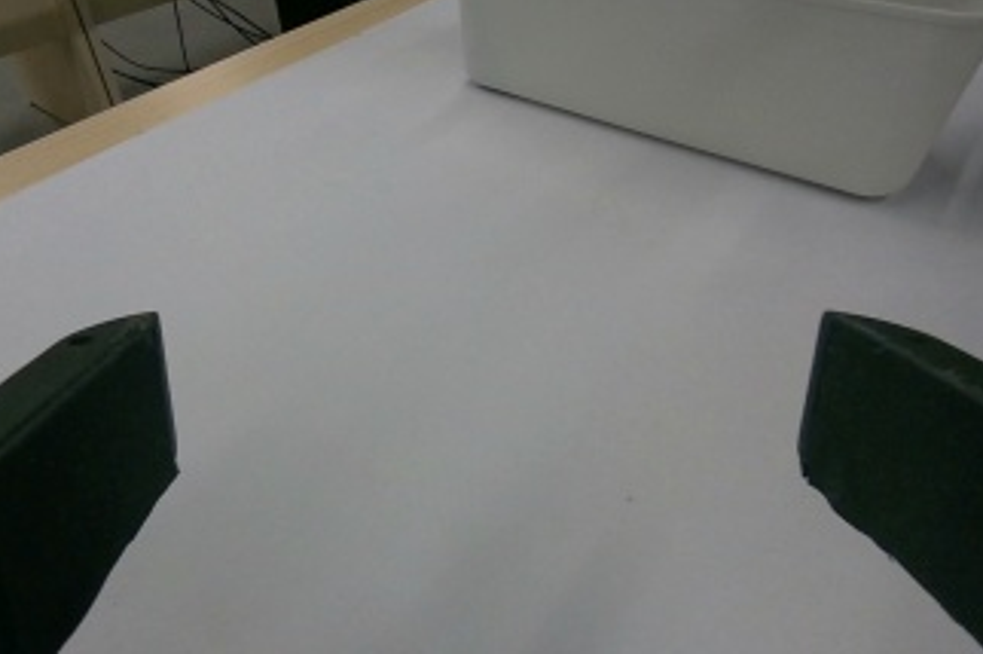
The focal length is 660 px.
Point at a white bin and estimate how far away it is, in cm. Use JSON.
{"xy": [776, 47], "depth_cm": 31.5}
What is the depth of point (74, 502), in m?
0.065
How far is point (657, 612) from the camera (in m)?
0.189
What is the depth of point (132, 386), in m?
0.074
